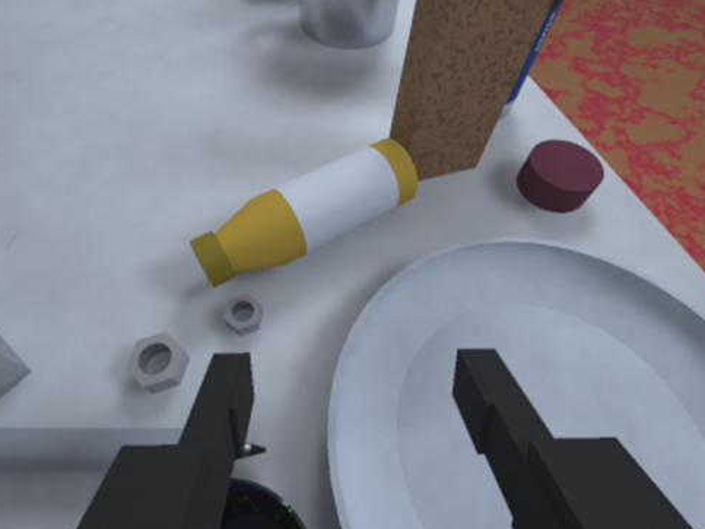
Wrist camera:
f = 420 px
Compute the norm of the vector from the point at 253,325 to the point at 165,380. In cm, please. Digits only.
5.1
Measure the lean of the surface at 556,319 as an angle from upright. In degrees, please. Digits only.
90
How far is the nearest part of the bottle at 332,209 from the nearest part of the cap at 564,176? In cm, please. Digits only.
8.3
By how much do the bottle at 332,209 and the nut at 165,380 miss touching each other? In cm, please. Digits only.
3.4
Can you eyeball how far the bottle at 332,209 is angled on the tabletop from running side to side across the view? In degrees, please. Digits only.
35
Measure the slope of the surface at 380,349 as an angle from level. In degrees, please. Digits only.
22
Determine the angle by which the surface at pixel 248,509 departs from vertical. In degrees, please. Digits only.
14
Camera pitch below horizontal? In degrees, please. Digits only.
58
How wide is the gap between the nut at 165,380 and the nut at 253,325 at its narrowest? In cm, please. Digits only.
2.6
